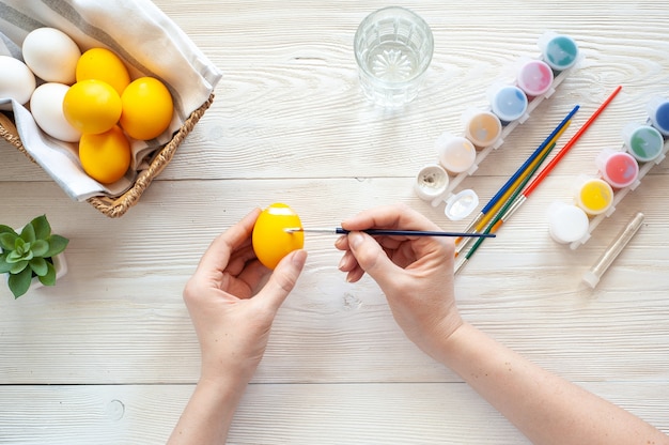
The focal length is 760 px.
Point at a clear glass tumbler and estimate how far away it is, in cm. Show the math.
Position in the image: (392, 55)
Opposite edges: (388, 106), (397, 6)
Size in pixels = sqrt((397 - 388)^2 + (106 - 6)^2) = 100 px
Real size: about 9.4 cm
Depth = focal length * real size / size in pixels = 760 * 9.4 / 100 = 71.4 cm
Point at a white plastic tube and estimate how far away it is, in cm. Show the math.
Position in the image: (612, 250)
Opposite edges: (588, 284), (642, 214)
Size in pixels = sqrt((642 - 588)^2 + (284 - 214)^2) = 88 px
Real size: about 8.1 cm
Depth = focal length * real size / size in pixels = 760 * 8.1 / 88 = 70.0 cm
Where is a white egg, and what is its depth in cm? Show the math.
Position in the image: (51, 55)
Opposite edges: (29, 33), (74, 76)
Size in pixels = sqrt((74 - 29)^2 + (76 - 33)^2) = 62 px
Real size: about 5.1 cm
Depth = focal length * real size / size in pixels = 760 * 5.1 / 62 = 62.5 cm
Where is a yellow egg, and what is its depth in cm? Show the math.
Position in the image: (276, 234)
Opposite edges: (266, 266), (285, 204)
Size in pixels = sqrt((285 - 266)^2 + (266 - 204)^2) = 65 px
Real size: about 5.5 cm
Depth = focal length * real size / size in pixels = 760 * 5.5 / 65 = 64.3 cm
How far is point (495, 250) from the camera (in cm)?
70.0
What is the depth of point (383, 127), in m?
0.709
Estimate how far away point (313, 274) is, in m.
0.701
